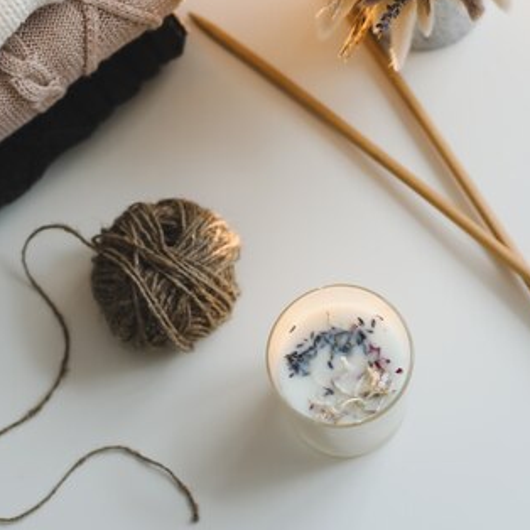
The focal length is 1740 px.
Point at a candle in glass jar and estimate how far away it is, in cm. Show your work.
Pixel: (341, 368)
Edge pixels: (329, 286), (353, 454)
Apparent size = √((353 − 329)² + (454 − 286)²) = 170 px
True size ≈ 8.5 cm
Distance from the camera = focal length × true size ÷ apparent size = 1740 × 8.5 ÷ 170 = 87.0 cm
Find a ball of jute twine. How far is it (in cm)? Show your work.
Pixel: (166, 274)
Edge pixels: (113, 333), (216, 215)
Apparent size = √((216 − 113)² + (333 − 215)²) = 157 px
True size ≈ 8.2 cm
Distance from the camera = focal length × true size ÷ apparent size = 1740 × 8.2 ÷ 157 = 90.9 cm
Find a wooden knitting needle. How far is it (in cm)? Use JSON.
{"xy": [422, 189], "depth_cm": 95.3}
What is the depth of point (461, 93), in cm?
99.8
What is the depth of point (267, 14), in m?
1.052
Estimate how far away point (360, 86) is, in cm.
101.2
